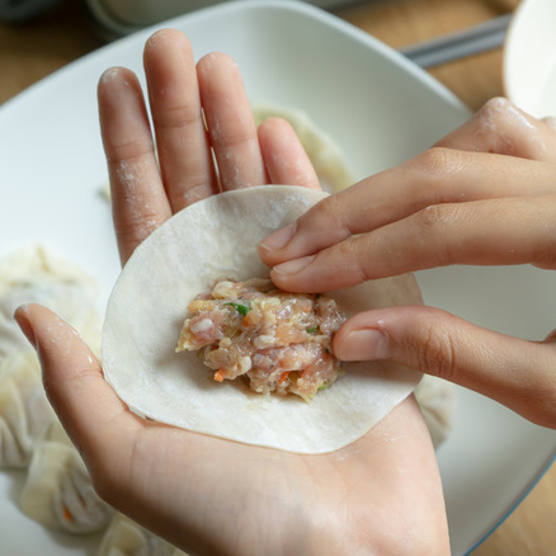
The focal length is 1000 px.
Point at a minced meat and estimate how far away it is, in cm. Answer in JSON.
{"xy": [264, 337], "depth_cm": 28.4}
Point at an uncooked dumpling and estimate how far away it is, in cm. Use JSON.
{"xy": [187, 376], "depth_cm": 29.6}
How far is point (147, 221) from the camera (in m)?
0.318
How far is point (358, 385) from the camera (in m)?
0.296
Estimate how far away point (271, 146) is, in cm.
32.8
